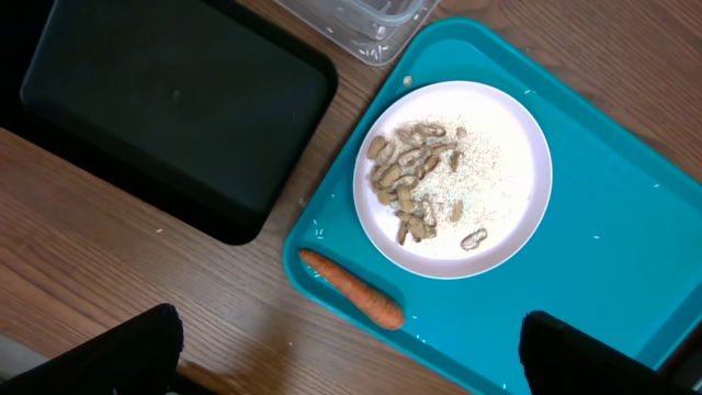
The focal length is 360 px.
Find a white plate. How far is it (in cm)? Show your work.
Pixel: (484, 104)
Edges: (353, 179), (551, 179)
Size in the image = 551 − 353 = 198 px
Physical size ≈ 18.8 cm
Depth = focal length × physical size / size in the image = 360 × 18.8 / 198 = 34.2 cm
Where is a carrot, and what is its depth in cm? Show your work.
Pixel: (374, 303)
Edges: (302, 250), (402, 325)
Size in the image = √((402 − 302)² + (325 − 250)²) = 125 px
Physical size ≈ 12.6 cm
Depth = focal length × physical size / size in the image = 360 × 12.6 / 125 = 36.3 cm
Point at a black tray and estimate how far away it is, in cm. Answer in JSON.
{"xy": [179, 93], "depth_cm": 33.0}
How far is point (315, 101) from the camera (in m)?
0.33
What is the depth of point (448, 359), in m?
0.39
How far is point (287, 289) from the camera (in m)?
0.37
